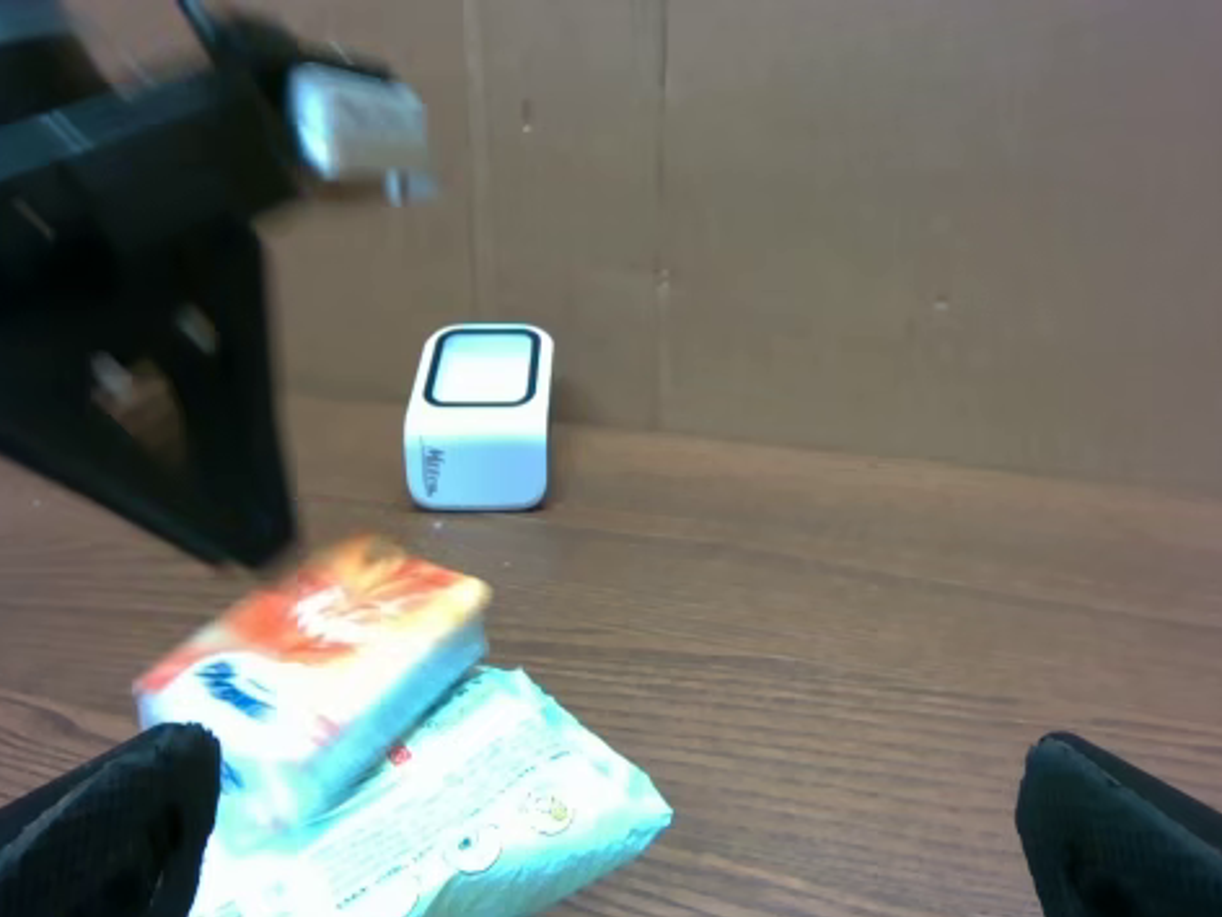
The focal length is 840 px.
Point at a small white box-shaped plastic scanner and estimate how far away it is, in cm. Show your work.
Pixel: (477, 415)
Edges: (407, 417), (547, 417)
Size in the image = 547 - 407 = 140 px
Real size ≈ 8.7 cm
Depth = focal length · real size / size in the image = 840 · 8.7 / 140 = 52.2 cm
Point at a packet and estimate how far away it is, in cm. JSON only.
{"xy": [314, 672], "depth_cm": 19.6}
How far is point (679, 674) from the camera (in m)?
0.39
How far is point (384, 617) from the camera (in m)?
0.21
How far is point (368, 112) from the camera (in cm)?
21.2
